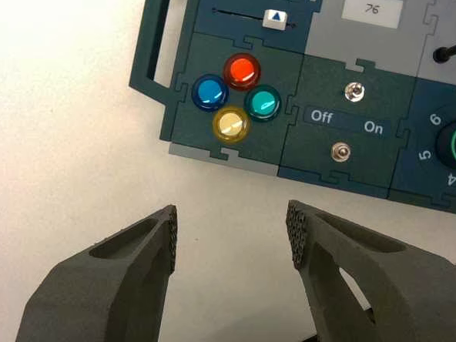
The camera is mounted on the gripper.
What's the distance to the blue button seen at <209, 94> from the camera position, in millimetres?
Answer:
Around 283 millimetres.
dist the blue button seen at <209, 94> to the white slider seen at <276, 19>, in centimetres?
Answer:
Around 8.1 centimetres.
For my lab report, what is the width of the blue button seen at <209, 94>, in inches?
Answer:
Around 1.1 inches.
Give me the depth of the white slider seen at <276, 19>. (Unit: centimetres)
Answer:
Around 27.1 centimetres.
